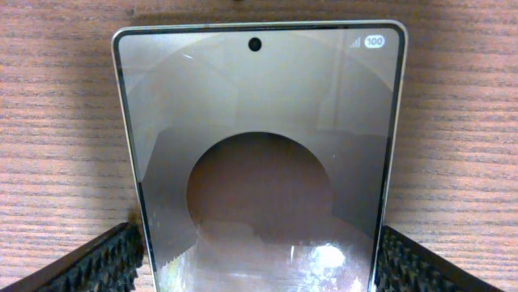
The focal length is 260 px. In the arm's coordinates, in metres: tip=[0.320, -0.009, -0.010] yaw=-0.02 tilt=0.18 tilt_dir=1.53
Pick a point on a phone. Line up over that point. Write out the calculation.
Phone: at (260, 101)
Going straight down, the gripper lands at: (258, 239)
Error right in the picture ≈ 0.000 m
Error up in the picture ≈ 0.051 m
Picture right, in the arm's axes = (cos(yaw), sin(yaw)) = (cos(-0.02), sin(-0.02)) = (1.000, -0.020)
Picture up, in the arm's axes = (-sin(yaw), cos(yaw)) = (0.020, 1.000)
Move = error right × picture right + error up × picture up = 0.000 × (1.000, -0.020) + 0.051 × (0.020, 1.000) = (0.001, 0.051) m
New position = tip + move = (0.320, -0.009) + (0.001, 0.051) = (0.321, 0.042) m
Length of the move = √(0.001² + 0.051²) = 0.051 m
Lined up before the move (within 0.02 m)? 0.051 ≥ 0.02, so no
